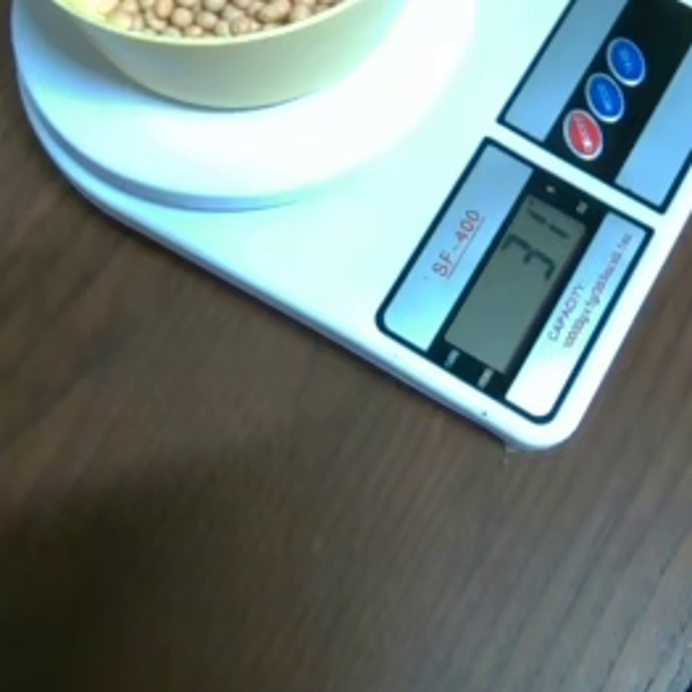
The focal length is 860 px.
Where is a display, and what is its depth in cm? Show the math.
Pixel: (527, 264)
Opposite edges: (486, 265), (545, 300)
Apparent size = sqrt((545 - 486)^2 + (300 - 265)^2) = 69 px
Actual size ≈ 1.9 cm
Distance = focal length * actual size / apparent size = 860 * 1.9 / 69 = 23.7 cm
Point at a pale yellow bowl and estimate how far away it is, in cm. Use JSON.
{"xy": [259, 69], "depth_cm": 21.4}
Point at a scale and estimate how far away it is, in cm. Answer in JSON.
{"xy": [445, 203], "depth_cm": 24.7}
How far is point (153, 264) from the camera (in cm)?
27.0
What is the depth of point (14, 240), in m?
0.28
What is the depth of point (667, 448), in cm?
23.8
